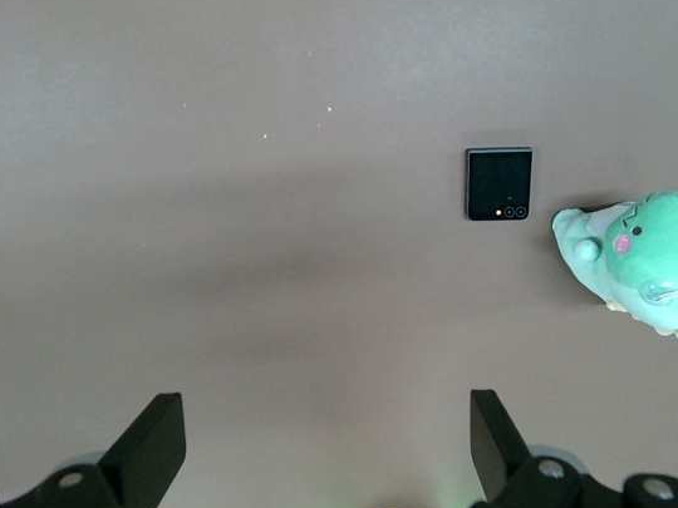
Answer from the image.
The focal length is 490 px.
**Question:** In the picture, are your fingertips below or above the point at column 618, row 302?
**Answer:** Below

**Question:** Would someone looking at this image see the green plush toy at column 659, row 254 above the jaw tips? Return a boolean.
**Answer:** True

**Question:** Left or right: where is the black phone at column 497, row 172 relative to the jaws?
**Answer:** Right

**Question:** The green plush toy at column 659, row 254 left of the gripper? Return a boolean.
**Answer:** False

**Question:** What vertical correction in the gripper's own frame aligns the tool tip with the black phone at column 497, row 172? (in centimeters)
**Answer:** Up by 7.3 centimeters

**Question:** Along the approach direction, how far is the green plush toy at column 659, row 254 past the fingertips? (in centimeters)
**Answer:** Around 24.3 centimeters

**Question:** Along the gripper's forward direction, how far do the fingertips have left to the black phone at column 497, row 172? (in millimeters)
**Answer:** Around 401 millimeters

